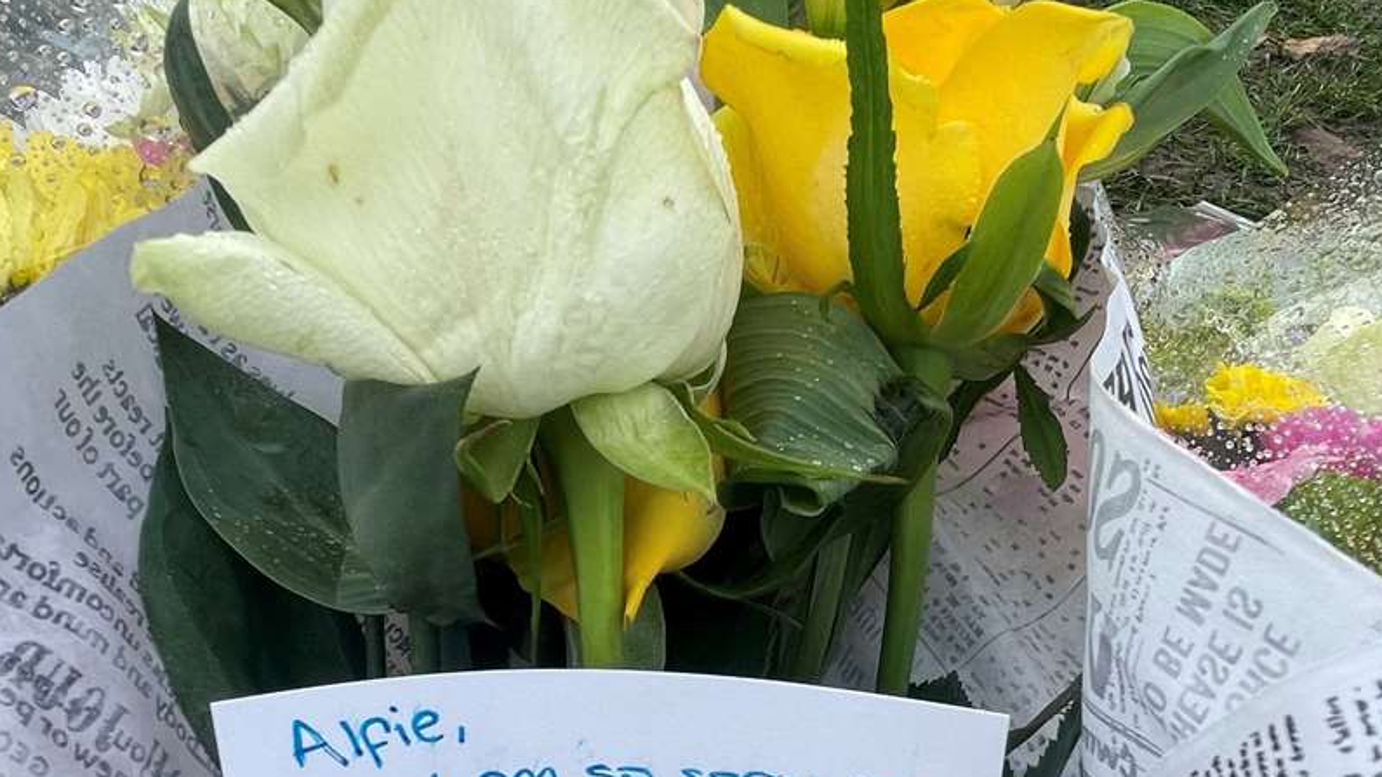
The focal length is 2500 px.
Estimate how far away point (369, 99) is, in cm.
29.1
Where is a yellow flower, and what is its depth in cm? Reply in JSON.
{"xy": [934, 110], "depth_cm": 33.0}
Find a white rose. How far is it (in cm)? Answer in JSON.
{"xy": [482, 159], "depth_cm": 29.5}
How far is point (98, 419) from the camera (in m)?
0.387
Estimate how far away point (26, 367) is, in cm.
37.4
